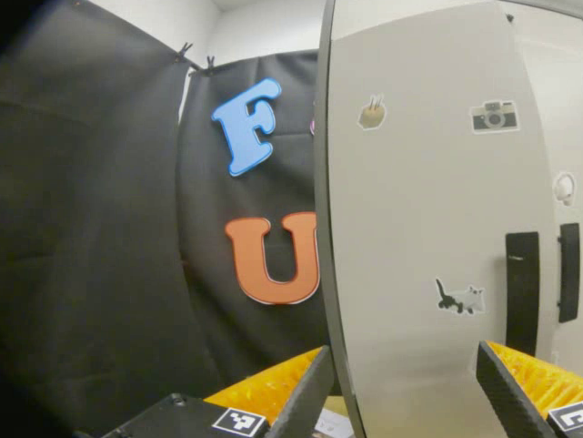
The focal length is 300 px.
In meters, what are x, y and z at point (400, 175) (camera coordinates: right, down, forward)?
(0.114, -0.054, 0.290)

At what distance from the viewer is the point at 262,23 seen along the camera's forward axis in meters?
0.95

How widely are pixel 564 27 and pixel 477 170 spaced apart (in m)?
0.38

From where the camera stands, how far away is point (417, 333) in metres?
0.28

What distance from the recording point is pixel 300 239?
33.45 inches

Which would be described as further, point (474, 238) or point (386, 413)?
point (386, 413)

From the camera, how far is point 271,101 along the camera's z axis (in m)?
0.89

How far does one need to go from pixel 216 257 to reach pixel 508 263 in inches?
32.46

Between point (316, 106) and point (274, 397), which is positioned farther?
point (316, 106)

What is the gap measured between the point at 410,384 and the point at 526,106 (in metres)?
0.40

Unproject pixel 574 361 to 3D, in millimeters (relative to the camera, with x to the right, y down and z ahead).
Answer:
(336, 226, 196)

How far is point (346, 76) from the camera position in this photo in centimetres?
33.2

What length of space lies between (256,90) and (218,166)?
303 mm

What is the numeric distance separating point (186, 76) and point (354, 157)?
0.90 m

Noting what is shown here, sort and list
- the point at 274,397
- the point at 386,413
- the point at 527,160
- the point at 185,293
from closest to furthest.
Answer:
the point at 274,397, the point at 527,160, the point at 386,413, the point at 185,293

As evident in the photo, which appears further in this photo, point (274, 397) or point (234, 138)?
point (234, 138)

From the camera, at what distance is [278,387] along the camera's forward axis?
107 mm

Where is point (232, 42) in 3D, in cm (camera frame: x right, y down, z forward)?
(-31.9, -76.2, 95.6)

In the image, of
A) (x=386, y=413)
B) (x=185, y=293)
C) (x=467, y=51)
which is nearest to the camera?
(x=467, y=51)

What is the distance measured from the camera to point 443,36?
26.3 cm

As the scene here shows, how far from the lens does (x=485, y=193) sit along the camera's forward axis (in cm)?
23.8

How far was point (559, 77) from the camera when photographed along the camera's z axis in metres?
0.21

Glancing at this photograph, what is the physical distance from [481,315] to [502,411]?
201mm
